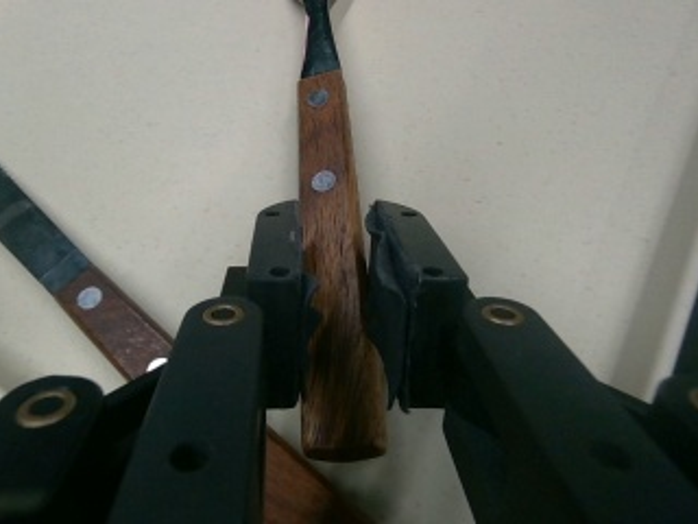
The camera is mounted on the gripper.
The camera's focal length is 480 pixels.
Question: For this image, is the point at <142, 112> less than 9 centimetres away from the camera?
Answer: No.

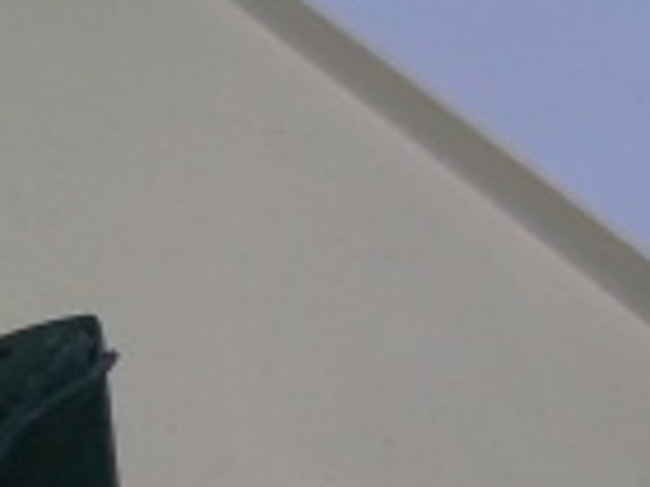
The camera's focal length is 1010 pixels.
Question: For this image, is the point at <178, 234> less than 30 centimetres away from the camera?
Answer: Yes.

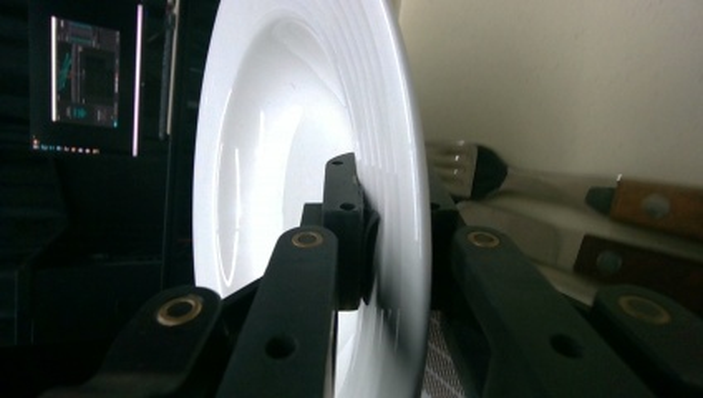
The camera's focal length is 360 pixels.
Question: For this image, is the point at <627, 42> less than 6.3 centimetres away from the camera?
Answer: No.

